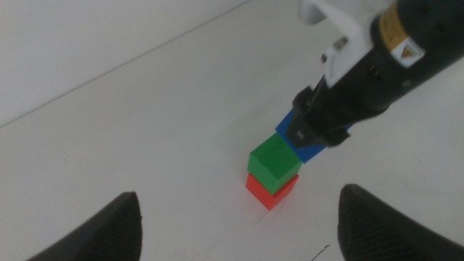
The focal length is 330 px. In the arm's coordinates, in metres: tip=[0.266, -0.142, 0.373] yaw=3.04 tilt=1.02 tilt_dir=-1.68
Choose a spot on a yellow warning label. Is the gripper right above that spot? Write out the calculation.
Yellow warning label: pixel (400, 32)
Where the gripper would land: below the image
Gap right in the image ≈ 0.100 m
Gap up in the image ≈ 0.116 m
Image right, in the arm's axes = (cos(yaw), sin(yaw)) = (cos(3.04), sin(3.04)) = (-0.995, 0.101)
Image up, in the arm's axes = (-sin(yaw), cos(yaw)) = (-0.101, -0.995)
Move = gap right × image right + gap up × image up = 0.100 × (-0.995, 0.101) + 0.116 × (-0.101, -0.995) = (-0.111, -0.105) m
Target = tip + move = (0.266, -0.142) + (-0.111, -0.105) = (0.155, -0.247) m
Length of the move = √((-0.111)² + (-0.105)²) = 0.153 m
Lined up (within 0.02 m)? 0.153 ≥ 0.02, so no
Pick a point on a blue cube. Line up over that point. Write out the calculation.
Blue cube: pixel (306, 153)
Where the gripper would land: below the image
Gap right in the image ≈ 0.072 m
Gap up in the image ≈ 0.130 m
Image right, in the arm's axes = (cos(yaw), sin(yaw)) = (cos(3.04), sin(3.04)) = (-0.995, 0.101)
Image up, in the arm's axes = (-sin(yaw), cos(yaw)) = (-0.101, -0.995)
Move = gap right × image right + gap up × image up = 0.072 × (-0.995, 0.101) + 0.130 × (-0.101, -0.995) = (-0.085, -0.122) m
Target = tip + move = (0.266, -0.142) + (-0.085, -0.122) = (0.181, -0.264) m
Length of the move = √((-0.085)² + (-0.122)²) = 0.149 m
Lined up to begin with (within 0.02 m)? 0.149 ≥ 0.02, so no
